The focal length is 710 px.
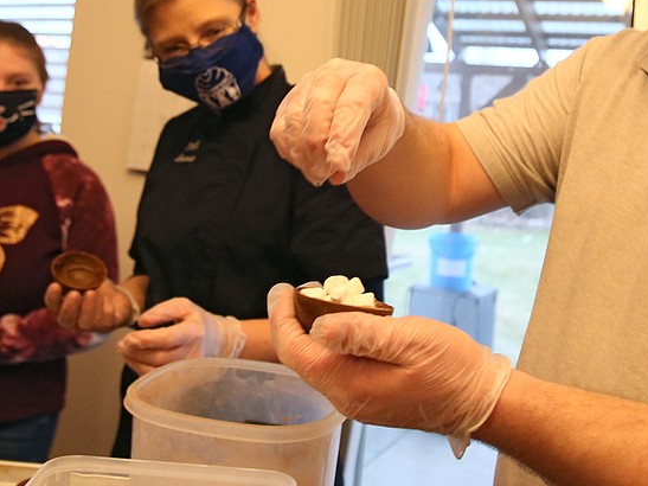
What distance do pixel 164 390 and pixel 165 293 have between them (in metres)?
0.73

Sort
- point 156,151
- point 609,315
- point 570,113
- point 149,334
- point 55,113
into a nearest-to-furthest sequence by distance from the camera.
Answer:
point 609,315
point 570,113
point 149,334
point 156,151
point 55,113

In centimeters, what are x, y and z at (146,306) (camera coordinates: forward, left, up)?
(188, 42, -15)

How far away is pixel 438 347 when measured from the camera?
2.41 feet

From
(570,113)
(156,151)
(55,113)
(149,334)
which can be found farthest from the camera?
(55,113)

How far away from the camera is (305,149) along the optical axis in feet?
3.15

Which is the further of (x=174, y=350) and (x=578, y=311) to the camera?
(x=174, y=350)

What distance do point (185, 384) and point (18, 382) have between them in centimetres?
105

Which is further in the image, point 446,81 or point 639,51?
point 446,81

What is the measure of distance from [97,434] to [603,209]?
2276 millimetres

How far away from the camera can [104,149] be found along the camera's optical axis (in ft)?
9.31

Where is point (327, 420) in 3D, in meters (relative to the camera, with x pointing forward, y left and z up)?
(0.95, -0.01, -0.22)

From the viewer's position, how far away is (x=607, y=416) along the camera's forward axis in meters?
0.68

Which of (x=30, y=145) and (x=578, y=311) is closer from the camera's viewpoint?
(x=578, y=311)

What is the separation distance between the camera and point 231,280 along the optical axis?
1.62 m

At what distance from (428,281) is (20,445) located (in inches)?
47.6

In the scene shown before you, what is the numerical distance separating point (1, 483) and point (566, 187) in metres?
1.02

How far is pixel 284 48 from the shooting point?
2376 mm

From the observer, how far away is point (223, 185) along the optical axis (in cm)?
167

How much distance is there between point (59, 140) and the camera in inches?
83.2

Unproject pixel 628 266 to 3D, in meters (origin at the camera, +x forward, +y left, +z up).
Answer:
(0.93, -0.42, -0.03)

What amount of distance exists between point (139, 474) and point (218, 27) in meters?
1.03

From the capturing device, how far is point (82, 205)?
2011 mm
